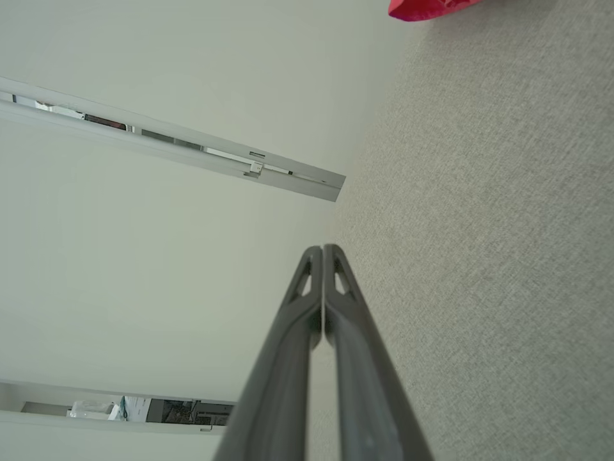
Operator: What distance separates point (20, 66) from the camera? (in metres)
Robot: Its depth is about 0.610 meters.
Operator: closest to cam between point (458, 294) and point (519, 240)?
Robot: Point (519, 240), by the look of it.
Operator: More than 0.1 meters between the camera and point (490, 298)?
Robot: Yep.
Operator: how far away is point (519, 240) from point (20, 66)
(in metres)
Robot: Just about 0.882 meters.
Operator: am i right that point (344, 122) is further from camera than point (448, 215)
Robot: Yep.
Operator: Would you say point (87, 124) sits under 1.6 meters away from the camera?
Robot: Yep.
